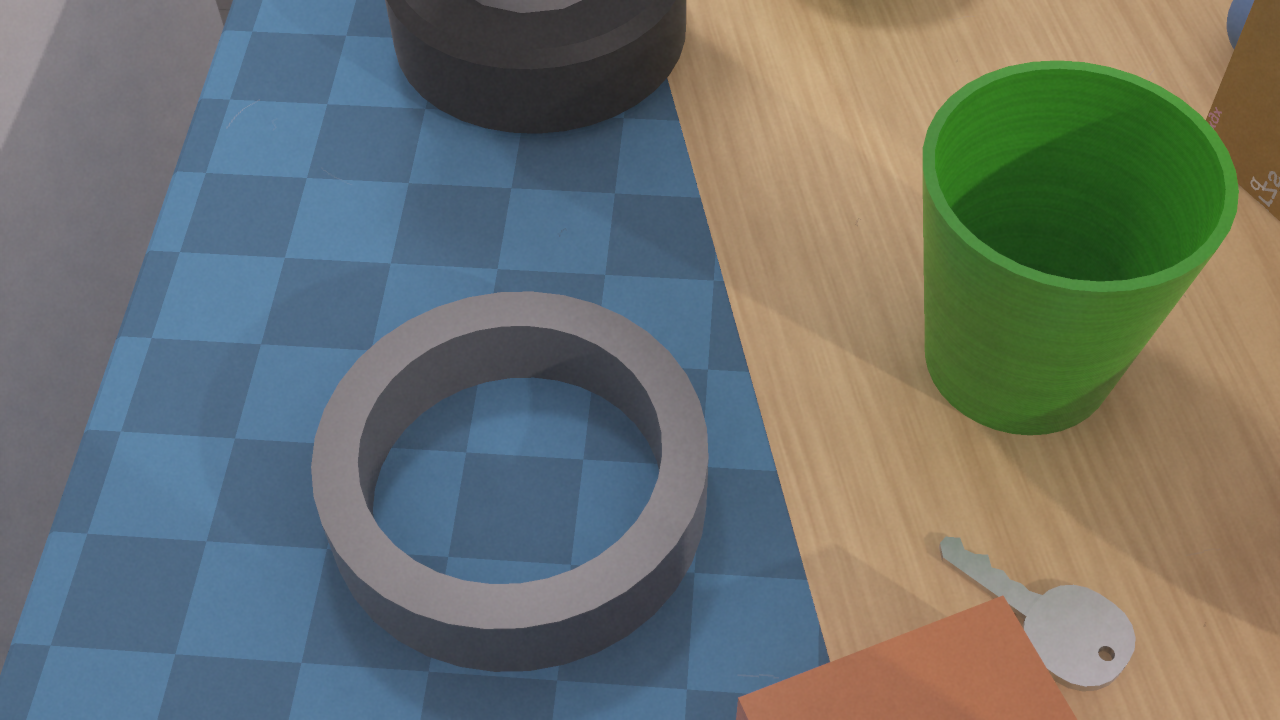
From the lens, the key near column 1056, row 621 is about 14.7 in away.
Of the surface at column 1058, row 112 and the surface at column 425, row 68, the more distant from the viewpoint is the surface at column 425, row 68.
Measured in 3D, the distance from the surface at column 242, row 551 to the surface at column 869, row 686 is 6.4 in.
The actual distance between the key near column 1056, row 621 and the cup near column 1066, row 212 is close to 4.4 in.
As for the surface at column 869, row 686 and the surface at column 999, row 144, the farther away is the surface at column 999, row 144.
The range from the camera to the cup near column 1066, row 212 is 16.2 in.
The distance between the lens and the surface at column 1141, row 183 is 15.4 in.
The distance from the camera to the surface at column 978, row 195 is 16.0 in.
